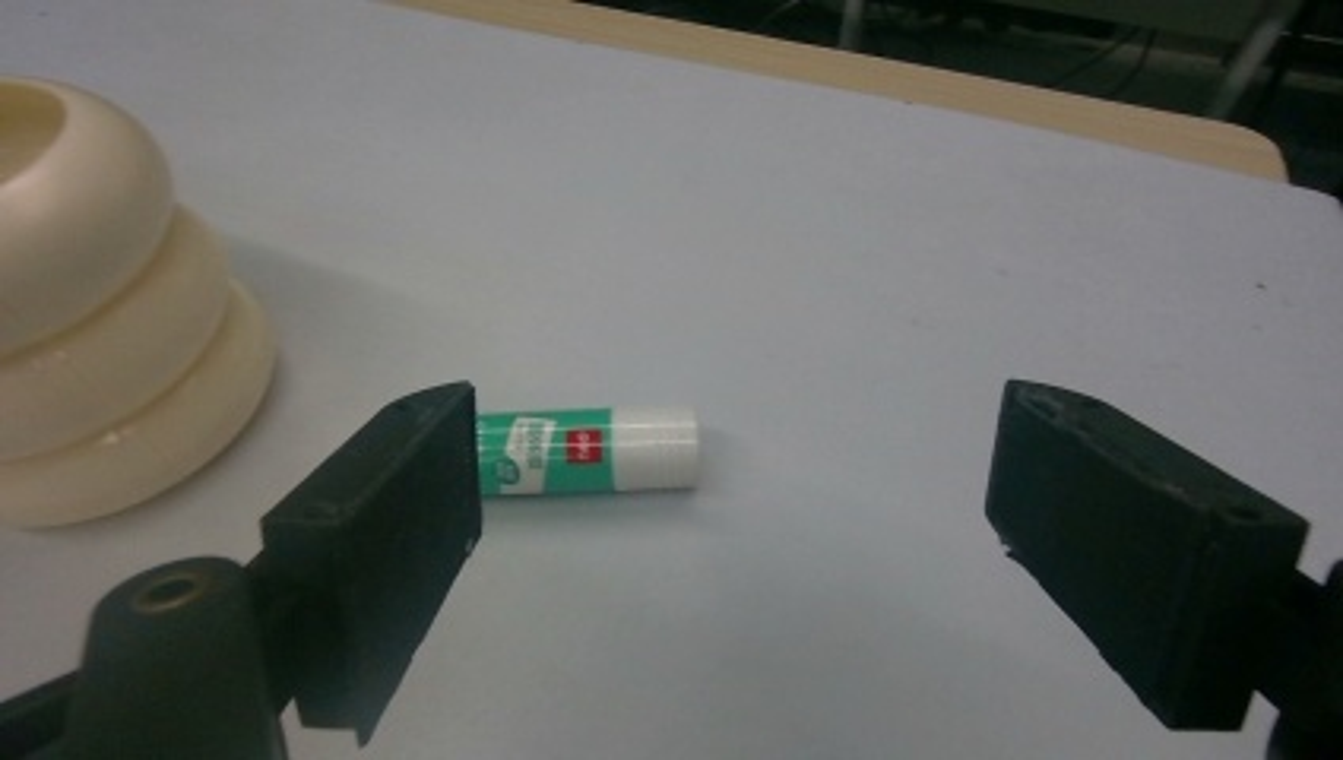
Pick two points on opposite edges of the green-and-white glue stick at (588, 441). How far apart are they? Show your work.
Physical size ≈ 2.4 cm
Endpoints: (587, 409), (590, 491)
Size in pixels = √((590 − 587)² + (491 − 409)²) = 82 px
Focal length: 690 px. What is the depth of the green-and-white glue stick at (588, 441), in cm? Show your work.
Depth = focal length × physical size / size in pixels = 690 × 2.4 / 82 = 20.2 cm
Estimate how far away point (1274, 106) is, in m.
1.528
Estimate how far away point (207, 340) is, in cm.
20.1
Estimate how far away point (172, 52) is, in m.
0.413
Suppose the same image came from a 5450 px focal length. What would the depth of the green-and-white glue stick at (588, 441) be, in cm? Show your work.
Depth = focal length × physical size / size in pixels = 5450 × 2.4 / 82 = 159.5 cm
